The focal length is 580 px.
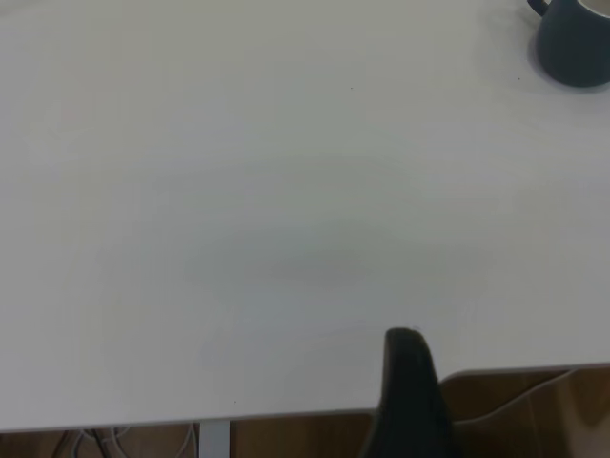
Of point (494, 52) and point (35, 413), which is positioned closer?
point (35, 413)

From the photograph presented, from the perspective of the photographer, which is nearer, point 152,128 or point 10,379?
point 10,379

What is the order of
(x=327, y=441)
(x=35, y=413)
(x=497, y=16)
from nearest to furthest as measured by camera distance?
(x=35, y=413) < (x=497, y=16) < (x=327, y=441)

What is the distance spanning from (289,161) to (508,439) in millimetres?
1222

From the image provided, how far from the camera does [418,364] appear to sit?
0.355ft

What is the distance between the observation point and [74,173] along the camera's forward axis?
0.544 m

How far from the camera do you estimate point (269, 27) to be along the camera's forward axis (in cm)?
61.5

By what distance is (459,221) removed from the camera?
51.5 cm

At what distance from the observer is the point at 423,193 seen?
52.8 centimetres

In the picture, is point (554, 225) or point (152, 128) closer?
point (554, 225)

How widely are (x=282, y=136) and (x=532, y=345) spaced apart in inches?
11.30

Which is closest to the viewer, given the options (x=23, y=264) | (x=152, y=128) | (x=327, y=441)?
(x=23, y=264)

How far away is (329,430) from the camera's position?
1.526 metres

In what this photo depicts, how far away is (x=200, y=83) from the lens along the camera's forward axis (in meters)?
0.586

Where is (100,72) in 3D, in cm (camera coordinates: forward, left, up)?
(59.4, 21.3, 16.5)

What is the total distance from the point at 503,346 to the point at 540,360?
2.9 centimetres

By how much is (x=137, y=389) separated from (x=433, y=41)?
436 millimetres

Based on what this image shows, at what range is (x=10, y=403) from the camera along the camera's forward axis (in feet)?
1.499

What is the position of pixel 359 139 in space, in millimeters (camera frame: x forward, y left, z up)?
(554, -46, 91)

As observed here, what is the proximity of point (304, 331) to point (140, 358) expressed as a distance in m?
0.133

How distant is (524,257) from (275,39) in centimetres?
32.9

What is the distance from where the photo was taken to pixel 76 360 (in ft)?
1.542

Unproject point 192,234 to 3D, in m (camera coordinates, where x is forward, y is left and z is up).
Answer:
(0.516, 0.106, 0.002)
